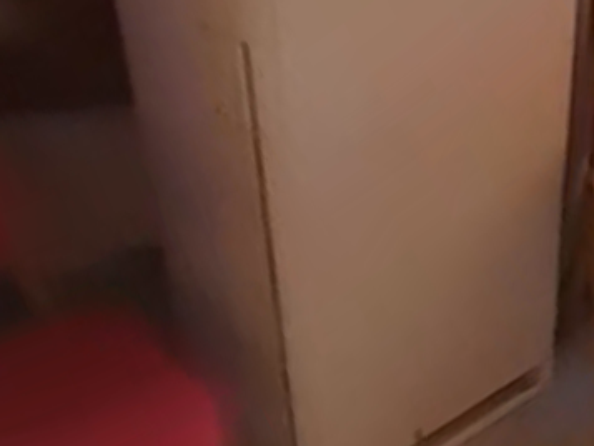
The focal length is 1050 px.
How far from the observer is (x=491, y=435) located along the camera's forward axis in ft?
6.238

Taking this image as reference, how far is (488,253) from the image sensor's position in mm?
1894

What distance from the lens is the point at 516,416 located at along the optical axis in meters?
1.912

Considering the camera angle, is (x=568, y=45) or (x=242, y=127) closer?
(x=242, y=127)

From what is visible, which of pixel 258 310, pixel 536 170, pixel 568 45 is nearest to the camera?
pixel 568 45

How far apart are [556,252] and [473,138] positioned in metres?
0.273

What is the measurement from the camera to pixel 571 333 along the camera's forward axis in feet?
6.411

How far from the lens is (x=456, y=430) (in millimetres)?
1908

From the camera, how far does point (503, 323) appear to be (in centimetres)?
193.2

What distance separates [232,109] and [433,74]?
13.43 inches

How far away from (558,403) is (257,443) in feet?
1.837

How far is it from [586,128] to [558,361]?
18.10 inches

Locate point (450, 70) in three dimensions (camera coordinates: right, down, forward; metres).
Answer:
(0.243, -0.241, 1.638)

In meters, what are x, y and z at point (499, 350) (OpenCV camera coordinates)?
(0.371, 0.230, 1.938)

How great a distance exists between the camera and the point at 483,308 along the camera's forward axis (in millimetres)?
1932

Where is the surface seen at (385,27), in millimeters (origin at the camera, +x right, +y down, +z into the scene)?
(132, -292, 1544)

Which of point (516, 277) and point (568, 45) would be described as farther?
point (516, 277)

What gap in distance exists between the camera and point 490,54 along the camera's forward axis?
162.2 centimetres

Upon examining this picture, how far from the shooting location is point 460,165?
70.53 inches

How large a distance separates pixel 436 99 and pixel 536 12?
21.6cm

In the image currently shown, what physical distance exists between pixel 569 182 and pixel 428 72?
0.330m

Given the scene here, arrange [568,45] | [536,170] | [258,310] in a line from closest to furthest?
[568,45], [536,170], [258,310]

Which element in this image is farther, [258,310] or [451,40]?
[258,310]
